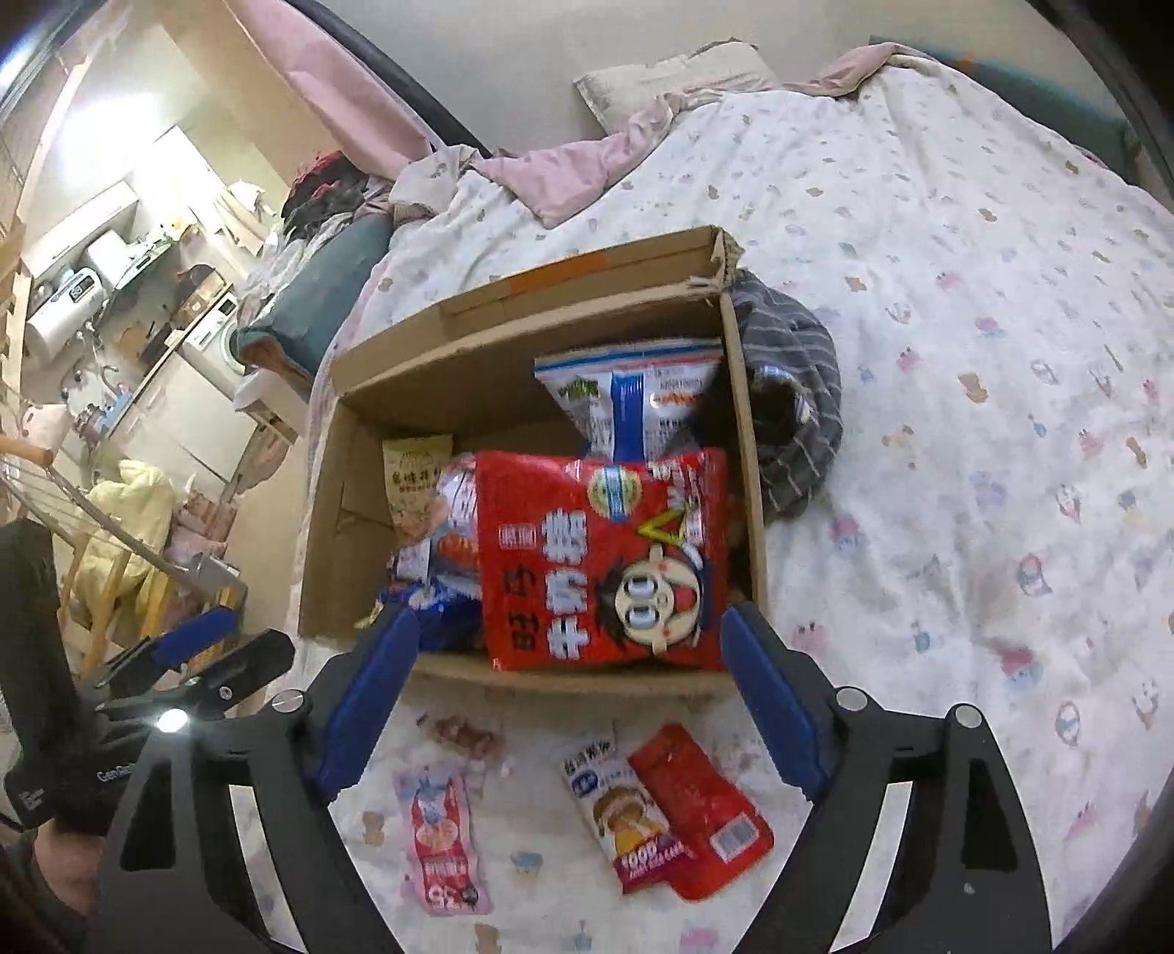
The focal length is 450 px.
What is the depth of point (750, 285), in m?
0.326
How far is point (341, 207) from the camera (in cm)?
72.2
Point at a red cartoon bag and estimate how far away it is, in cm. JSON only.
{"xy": [602, 566], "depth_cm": 19.5}
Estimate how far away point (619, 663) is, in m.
0.192
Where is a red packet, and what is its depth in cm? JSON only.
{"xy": [705, 800], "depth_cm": 18.0}
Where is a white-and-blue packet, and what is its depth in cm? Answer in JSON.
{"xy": [610, 808], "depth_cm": 18.7}
